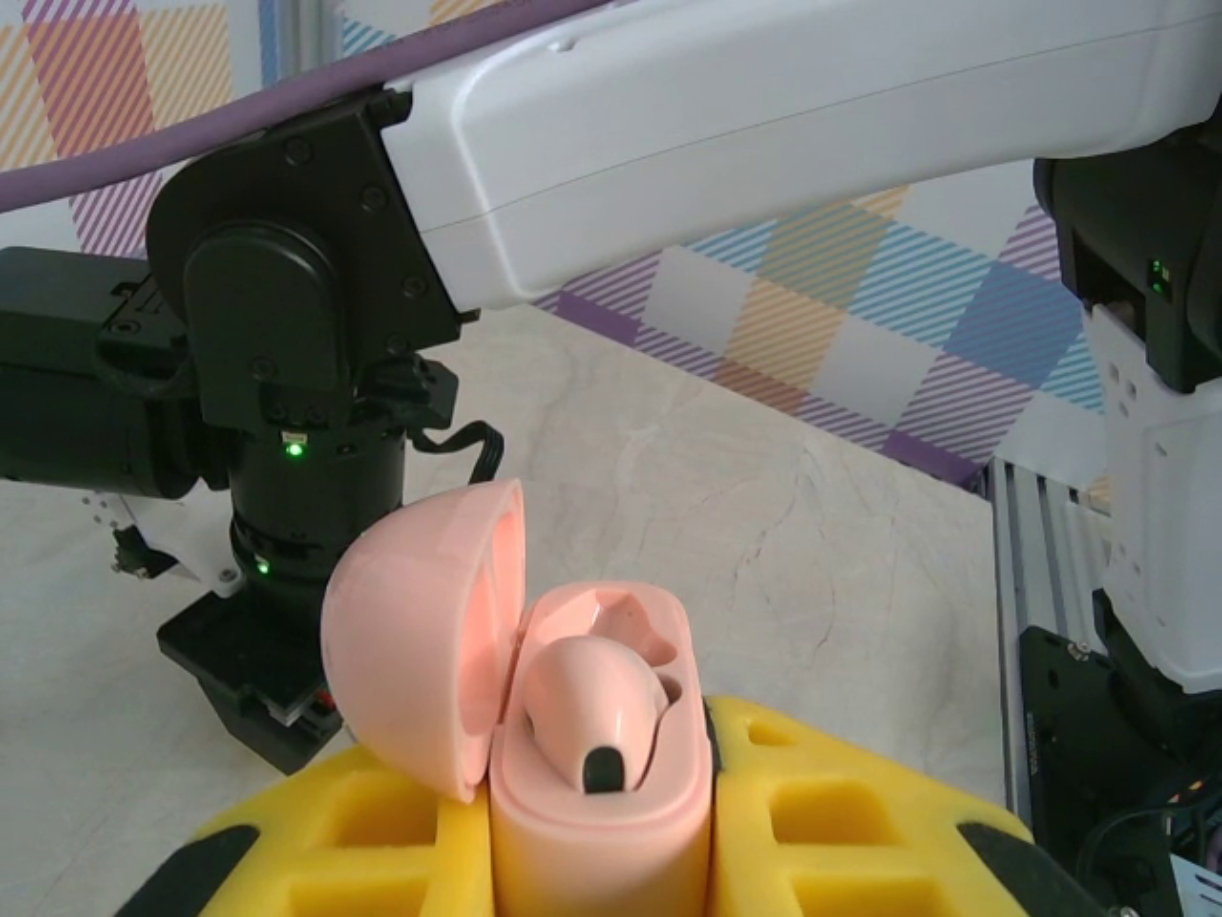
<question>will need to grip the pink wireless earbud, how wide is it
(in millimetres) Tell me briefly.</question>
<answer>Close to 12 mm.</answer>
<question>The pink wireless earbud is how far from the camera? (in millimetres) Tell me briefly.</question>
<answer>Maybe 63 mm.</answer>
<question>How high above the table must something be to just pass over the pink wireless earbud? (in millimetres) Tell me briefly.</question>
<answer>It reaches 294 mm.</answer>
